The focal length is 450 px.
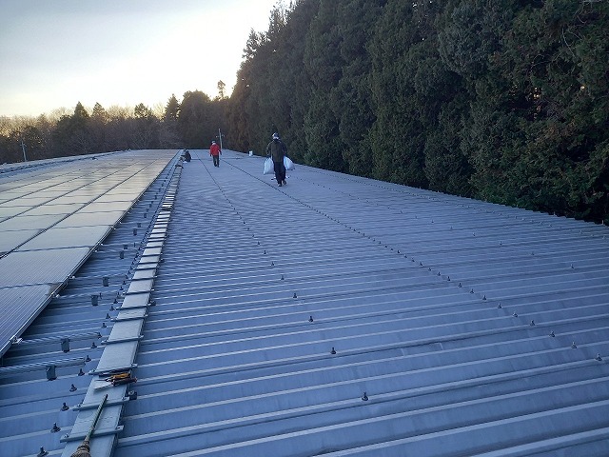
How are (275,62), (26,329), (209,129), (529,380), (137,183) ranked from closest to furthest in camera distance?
1. (529,380)
2. (26,329)
3. (137,183)
4. (275,62)
5. (209,129)

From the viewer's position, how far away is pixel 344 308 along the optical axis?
4121 mm

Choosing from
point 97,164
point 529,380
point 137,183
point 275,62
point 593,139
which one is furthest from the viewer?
point 275,62

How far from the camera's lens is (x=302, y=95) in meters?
27.2

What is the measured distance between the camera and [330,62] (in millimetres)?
21469

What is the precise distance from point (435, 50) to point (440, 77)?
0.92 meters

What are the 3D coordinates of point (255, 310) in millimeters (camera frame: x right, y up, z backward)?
(-454, -763, -4137)

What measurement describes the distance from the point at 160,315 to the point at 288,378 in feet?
5.22

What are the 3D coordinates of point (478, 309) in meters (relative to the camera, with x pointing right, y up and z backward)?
(1.55, -0.73, -3.99)

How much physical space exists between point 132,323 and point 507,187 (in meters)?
8.99

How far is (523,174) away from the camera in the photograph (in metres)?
9.75

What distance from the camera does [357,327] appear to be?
376cm

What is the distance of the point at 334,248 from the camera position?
6.15 metres

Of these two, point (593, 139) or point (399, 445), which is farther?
point (593, 139)

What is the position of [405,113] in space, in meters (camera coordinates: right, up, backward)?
(3.29, 3.72, -14.49)

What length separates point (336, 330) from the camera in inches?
146

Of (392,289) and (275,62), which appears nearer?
(392,289)

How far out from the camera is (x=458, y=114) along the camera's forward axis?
12570 millimetres

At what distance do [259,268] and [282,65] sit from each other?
95.7 ft

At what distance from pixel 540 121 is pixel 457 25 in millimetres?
3236

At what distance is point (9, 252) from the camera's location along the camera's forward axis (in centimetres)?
560

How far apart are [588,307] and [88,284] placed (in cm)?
493

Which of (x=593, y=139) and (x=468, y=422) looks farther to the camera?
(x=593, y=139)
